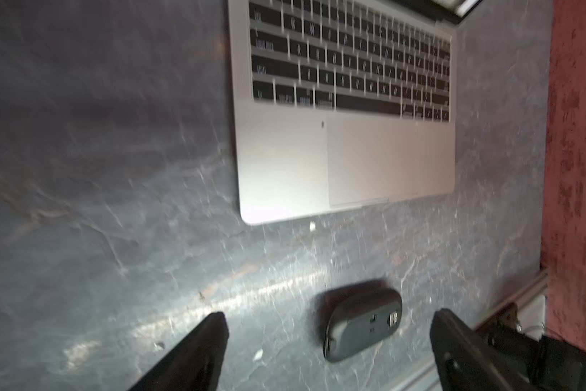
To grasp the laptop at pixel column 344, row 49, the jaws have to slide right.
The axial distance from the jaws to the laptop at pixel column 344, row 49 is 0.208m.
